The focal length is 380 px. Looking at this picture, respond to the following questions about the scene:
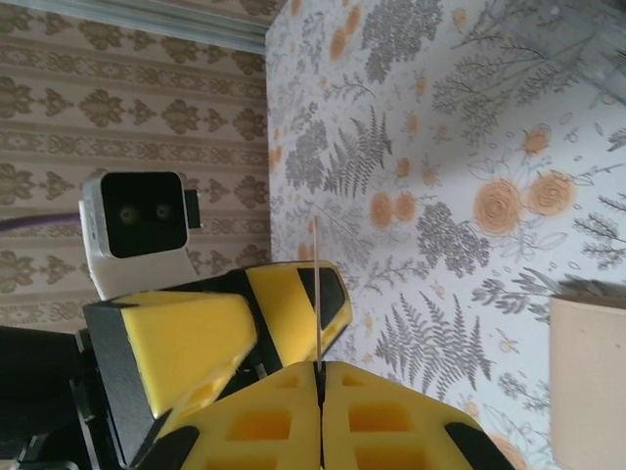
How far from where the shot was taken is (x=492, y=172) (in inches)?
11.45

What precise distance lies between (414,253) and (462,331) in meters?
0.09

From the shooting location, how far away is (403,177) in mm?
385

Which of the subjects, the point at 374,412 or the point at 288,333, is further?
the point at 288,333

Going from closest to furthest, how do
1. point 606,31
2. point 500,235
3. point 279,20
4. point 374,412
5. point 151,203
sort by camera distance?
point 374,412 < point 151,203 < point 606,31 < point 500,235 < point 279,20

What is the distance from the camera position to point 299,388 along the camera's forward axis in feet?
0.25

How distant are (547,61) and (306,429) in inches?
11.21

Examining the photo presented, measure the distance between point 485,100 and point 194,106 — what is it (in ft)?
1.98

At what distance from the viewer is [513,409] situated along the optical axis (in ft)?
0.91

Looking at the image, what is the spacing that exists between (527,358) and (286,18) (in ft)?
2.07

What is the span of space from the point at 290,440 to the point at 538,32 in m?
0.30

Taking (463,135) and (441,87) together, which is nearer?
(463,135)

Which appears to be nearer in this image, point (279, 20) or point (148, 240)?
point (148, 240)

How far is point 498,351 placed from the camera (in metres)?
0.29

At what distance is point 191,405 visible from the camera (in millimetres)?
120

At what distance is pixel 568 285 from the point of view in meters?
0.24

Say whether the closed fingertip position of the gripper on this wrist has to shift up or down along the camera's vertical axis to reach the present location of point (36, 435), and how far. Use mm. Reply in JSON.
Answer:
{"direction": "down", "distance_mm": 71}

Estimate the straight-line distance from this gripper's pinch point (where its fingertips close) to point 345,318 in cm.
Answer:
7.7

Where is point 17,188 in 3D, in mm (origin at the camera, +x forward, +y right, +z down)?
(615, -487, -75)

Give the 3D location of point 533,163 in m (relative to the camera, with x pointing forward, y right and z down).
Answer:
(0.261, 0.150, -0.049)

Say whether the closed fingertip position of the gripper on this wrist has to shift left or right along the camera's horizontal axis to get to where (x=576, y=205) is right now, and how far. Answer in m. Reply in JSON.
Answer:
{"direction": "right", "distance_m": 0.162}

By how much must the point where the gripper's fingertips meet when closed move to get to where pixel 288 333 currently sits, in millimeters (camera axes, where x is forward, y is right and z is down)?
(79, -14, 9)

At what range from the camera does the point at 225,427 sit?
0.06 metres

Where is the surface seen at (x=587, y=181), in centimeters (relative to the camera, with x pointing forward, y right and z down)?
(23.0, 16.6, -3.2)

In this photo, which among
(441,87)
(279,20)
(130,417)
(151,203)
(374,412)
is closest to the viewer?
(374,412)

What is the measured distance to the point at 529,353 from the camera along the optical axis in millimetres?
266

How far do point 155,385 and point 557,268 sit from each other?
0.25 meters
